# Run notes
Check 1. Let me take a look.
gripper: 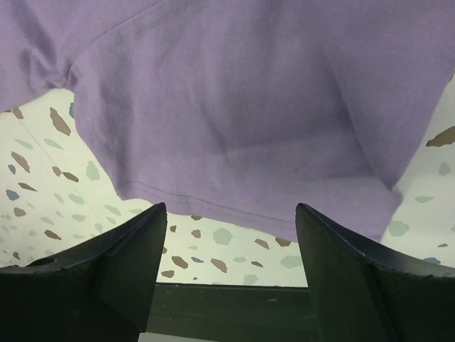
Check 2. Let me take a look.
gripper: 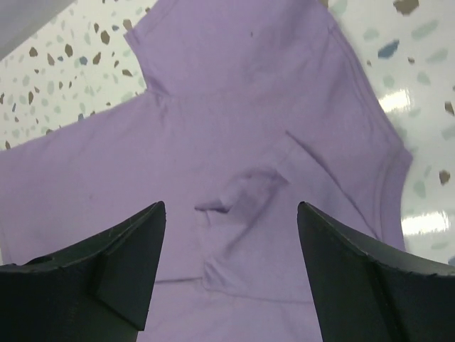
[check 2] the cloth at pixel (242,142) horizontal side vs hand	Right
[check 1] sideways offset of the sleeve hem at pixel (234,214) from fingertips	Right: 0.3 centimeters
